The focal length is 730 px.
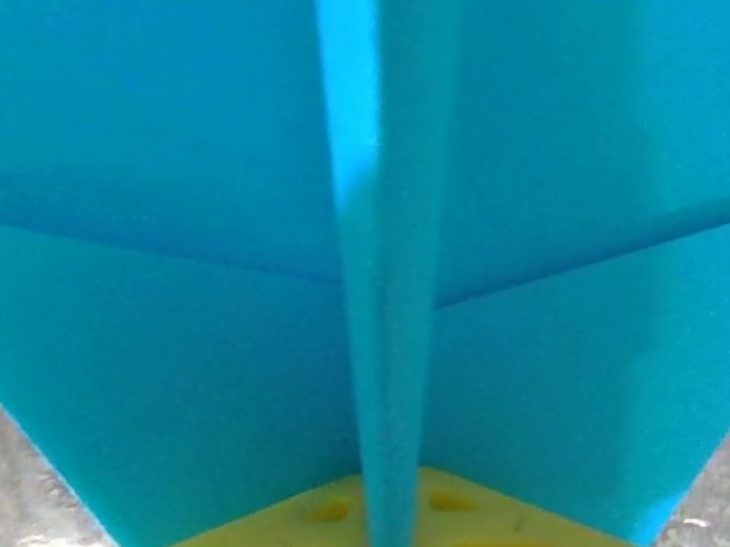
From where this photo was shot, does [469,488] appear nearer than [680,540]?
Yes

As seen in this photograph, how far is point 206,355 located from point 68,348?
0.049 feet

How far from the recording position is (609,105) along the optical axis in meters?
0.074

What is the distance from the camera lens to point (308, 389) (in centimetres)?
7.9

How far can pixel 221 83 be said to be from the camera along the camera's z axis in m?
0.072

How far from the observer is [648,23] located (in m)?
0.073

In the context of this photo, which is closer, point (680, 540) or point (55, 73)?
point (55, 73)

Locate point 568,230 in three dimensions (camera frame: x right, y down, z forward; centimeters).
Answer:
(2.1, -0.4, 7.5)

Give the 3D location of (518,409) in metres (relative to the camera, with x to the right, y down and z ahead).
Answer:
(0.017, 0.015, 0.080)

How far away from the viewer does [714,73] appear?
74 millimetres

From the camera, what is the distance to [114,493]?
8.5 cm

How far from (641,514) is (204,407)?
0.178 feet

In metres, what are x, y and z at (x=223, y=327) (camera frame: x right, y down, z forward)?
(-0.015, 0.006, 0.077)

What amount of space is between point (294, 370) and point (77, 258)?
0.025 meters

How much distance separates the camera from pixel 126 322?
7.7 centimetres

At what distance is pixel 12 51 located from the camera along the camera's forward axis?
7.3cm

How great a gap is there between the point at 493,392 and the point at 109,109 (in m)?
0.050

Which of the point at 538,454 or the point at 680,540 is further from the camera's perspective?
the point at 680,540

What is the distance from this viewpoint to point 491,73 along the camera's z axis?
0.073 metres
